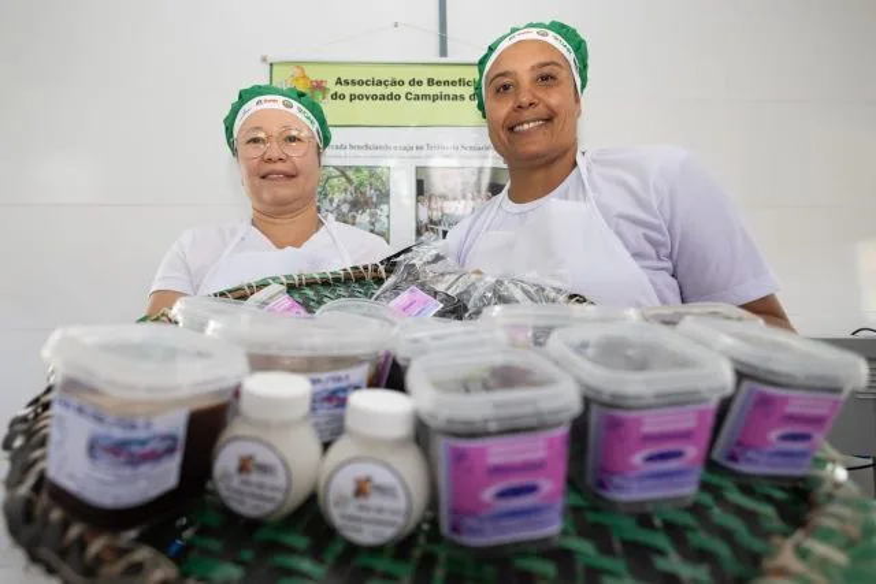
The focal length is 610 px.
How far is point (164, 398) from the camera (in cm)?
31.4
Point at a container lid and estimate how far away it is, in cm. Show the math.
Pixel: (147, 361)
Opposite edges: (43, 350), (248, 369)
Span in the image = √((248 − 43)² + (369 − 350)²) = 206 px
Actual span ≈ 11.3 cm
Depth = focal length × actual span / span in the image = 610 × 11.3 / 206 = 33.5 cm
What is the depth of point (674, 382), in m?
0.331
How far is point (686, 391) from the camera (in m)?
0.332
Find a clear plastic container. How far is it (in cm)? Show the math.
Pixel: (136, 417)
Opposite edges: (81, 519), (182, 330)
Span in the image = √((182 − 81)² + (519 − 330)²) = 214 px
Actual span ≈ 11.0 cm
Depth = focal length × actual span / span in the image = 610 × 11.0 / 214 = 31.4 cm
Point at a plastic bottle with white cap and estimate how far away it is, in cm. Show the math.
Pixel: (375, 471)
Opposite edges: (368, 545), (382, 390)
Span in the image = √((382 − 368)² + (545 − 390)²) = 156 px
Actual span ≈ 8.0 cm
Depth = focal length × actual span / span in the image = 610 × 8.0 / 156 = 31.3 cm
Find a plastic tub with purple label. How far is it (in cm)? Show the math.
Pixel: (496, 443)
Opposite edges: (481, 352), (515, 547)
Span in the image = √((515 − 481)² + (547 − 352)²) = 198 px
Actual span ≈ 10.1 cm
Depth = focal length × actual span / span in the image = 610 × 10.1 / 198 = 31.1 cm
